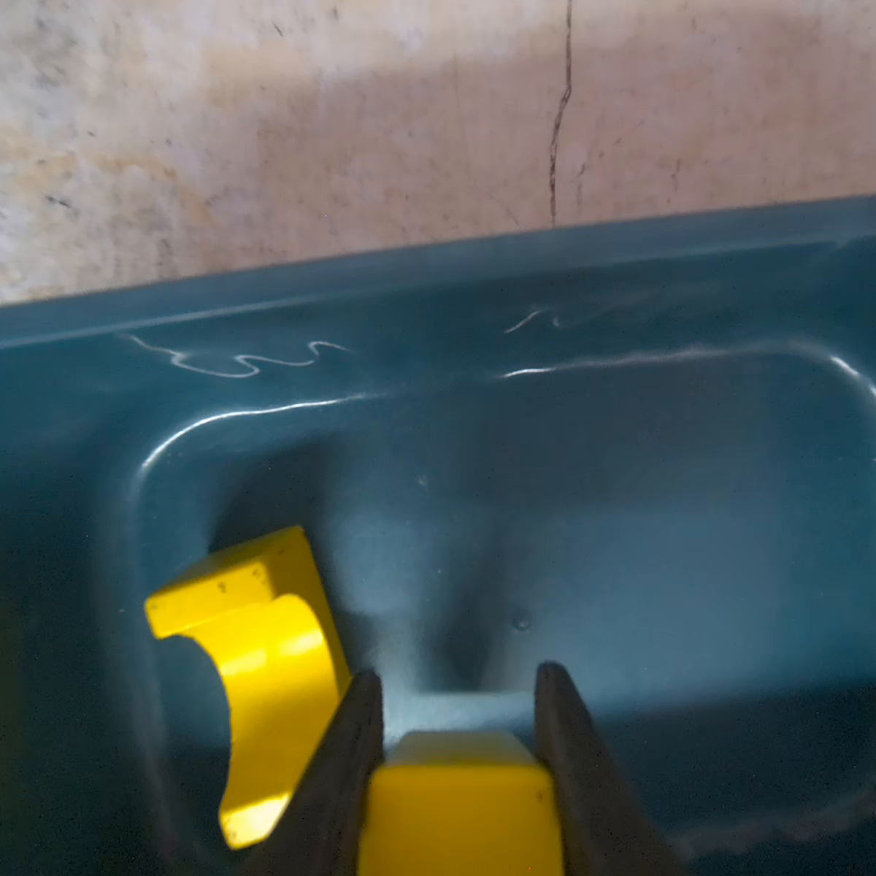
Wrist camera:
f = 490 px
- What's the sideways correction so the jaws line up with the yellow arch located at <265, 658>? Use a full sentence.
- In the left-right direction, the yellow arch located at <265, 658> is displaced from the claw by 45 millimetres left.
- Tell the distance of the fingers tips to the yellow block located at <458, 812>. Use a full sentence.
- The yellow block located at <458, 812> sits 22 millimetres from the gripper's fingertips.
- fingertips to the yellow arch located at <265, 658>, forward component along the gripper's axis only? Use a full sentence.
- The approach-axis offset between the TCP and the yellow arch located at <265, 658> is 17 millimetres.
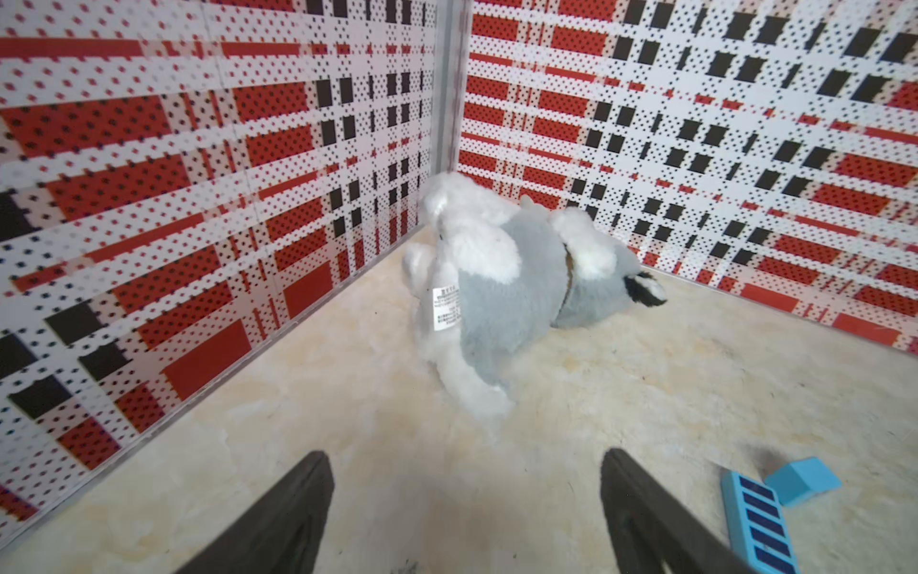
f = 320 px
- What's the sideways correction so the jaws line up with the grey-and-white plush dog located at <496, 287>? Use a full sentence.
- In the left-right direction, the grey-and-white plush dog is displaced from the claw by 23 millimetres right.
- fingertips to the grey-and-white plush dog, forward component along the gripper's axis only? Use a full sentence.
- The approach-axis offset between the TCP and the grey-and-white plush dog is 138 millimetres.
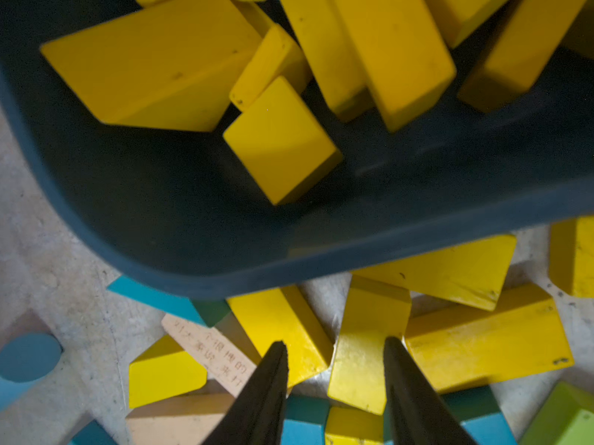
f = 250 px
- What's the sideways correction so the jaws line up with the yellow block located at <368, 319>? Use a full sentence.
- In the left-right direction, the yellow block is displaced from the claw by 14 millimetres right.
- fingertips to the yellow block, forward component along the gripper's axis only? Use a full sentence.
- The approach-axis offset between the TCP and the yellow block is 10 millimetres.
